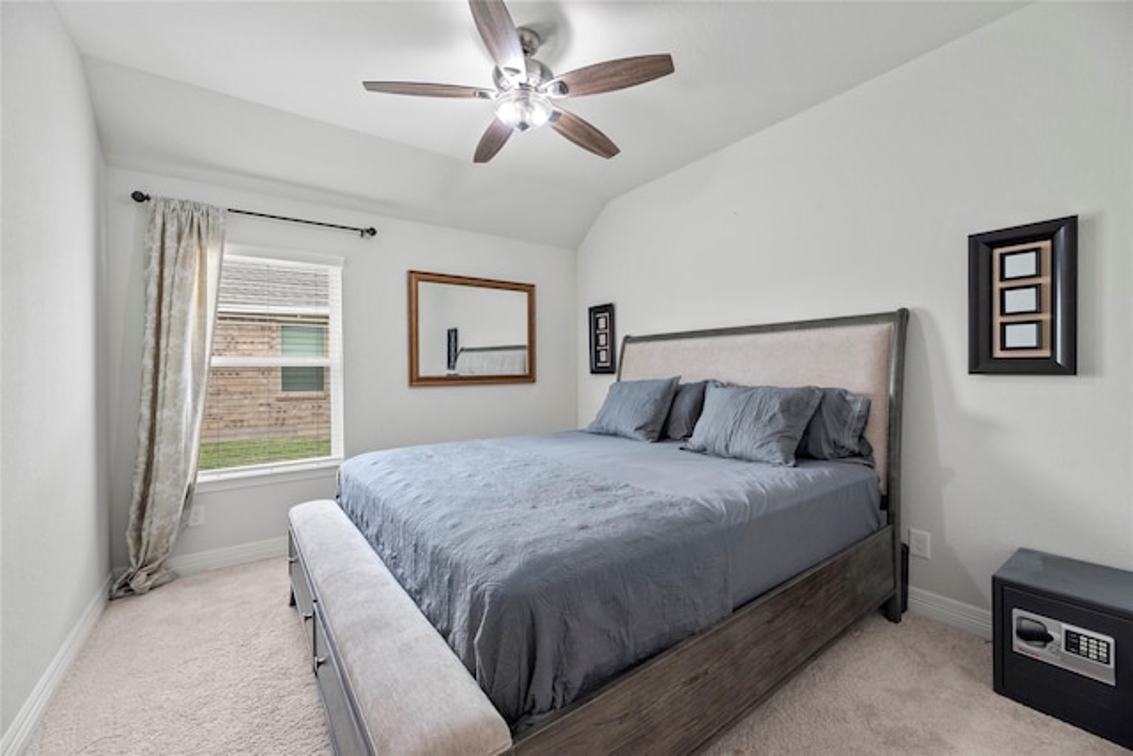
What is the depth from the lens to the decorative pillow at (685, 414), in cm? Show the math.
Edges: (693, 381), (676, 441)
Physical size across the line of sight ≈ 40.9 cm
Size in pixels = √((693 - 676)² + (441 - 381)²) = 62 px
Focal length ≈ 460 px
Distance = focal length × physical size / size in pixels = 460 × 40.9 / 62 = 303.5 cm
